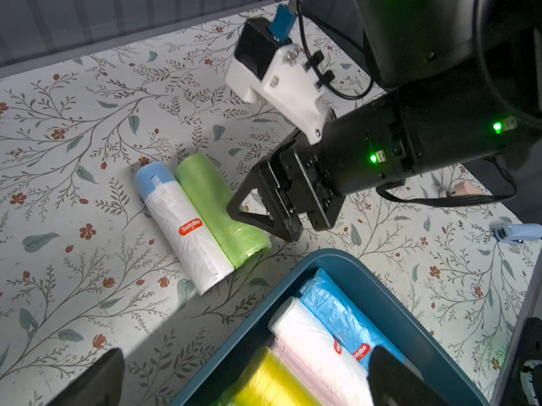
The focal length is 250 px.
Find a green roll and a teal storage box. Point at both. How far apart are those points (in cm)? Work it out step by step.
Green roll: at (241, 239), depth: about 26.5 cm
Teal storage box: at (378, 303), depth: about 26.5 cm
Difference in the image plane: about 16.1 cm
Depth difference = 26.5 - 26.5 = 0.0 cm
Distance = sqrt(difference in the image plane^2 + depth difference^2) = sqrt(16.1^2 + 0.0^2) = 16.1 cm
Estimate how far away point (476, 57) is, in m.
0.111
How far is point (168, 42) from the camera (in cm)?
41.9
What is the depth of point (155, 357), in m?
0.245
